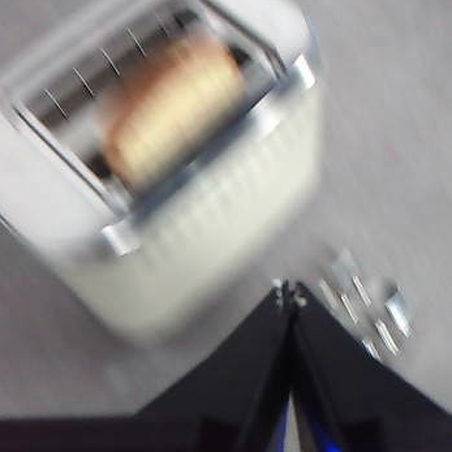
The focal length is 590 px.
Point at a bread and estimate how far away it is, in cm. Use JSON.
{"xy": [169, 104], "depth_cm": 36.4}
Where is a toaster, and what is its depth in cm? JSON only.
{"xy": [215, 209], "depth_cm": 42.9}
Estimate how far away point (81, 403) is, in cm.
48.8
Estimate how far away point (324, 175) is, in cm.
59.3
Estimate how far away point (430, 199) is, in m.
0.576
